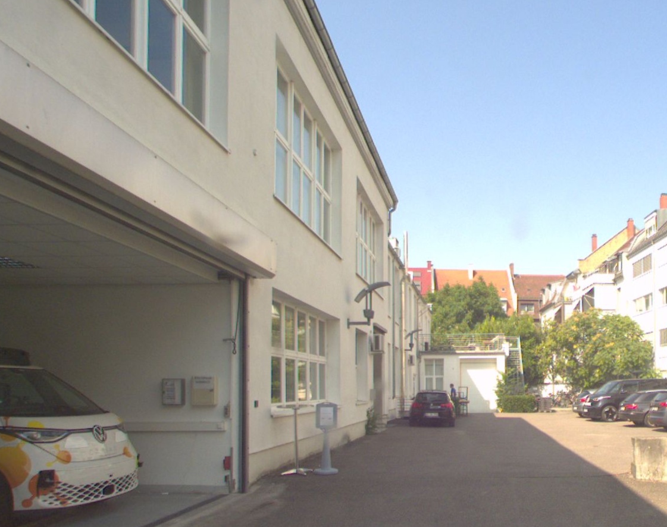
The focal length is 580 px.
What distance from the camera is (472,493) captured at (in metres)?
7.22

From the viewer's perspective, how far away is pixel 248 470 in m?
8.91

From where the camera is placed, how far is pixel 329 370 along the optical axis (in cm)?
1461

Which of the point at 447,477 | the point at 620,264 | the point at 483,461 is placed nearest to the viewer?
the point at 447,477

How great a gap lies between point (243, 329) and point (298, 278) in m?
2.76

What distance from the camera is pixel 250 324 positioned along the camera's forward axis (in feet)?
30.6

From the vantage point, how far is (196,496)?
28.0 feet

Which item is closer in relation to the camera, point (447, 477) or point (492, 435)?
point (447, 477)

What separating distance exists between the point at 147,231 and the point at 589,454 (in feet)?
32.1

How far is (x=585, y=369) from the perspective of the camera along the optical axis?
135ft

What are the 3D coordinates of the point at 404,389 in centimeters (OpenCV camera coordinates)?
(355, 614, 2857)

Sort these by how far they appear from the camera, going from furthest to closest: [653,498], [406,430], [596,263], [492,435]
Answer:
[596,263] → [406,430] → [492,435] → [653,498]

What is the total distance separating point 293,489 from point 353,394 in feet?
24.7

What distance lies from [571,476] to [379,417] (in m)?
12.9

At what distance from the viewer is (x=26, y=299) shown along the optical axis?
389 inches

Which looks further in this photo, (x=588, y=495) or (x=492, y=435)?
(x=492, y=435)

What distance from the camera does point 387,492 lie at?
7.65 m

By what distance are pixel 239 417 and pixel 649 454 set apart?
20.5 ft

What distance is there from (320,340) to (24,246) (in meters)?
8.06

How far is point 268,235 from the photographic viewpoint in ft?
33.6

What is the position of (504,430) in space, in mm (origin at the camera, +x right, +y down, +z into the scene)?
(6130, 5855, 19657)

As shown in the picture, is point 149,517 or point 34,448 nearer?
point 34,448

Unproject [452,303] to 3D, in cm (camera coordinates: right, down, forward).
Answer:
(1400, 430, 6718)
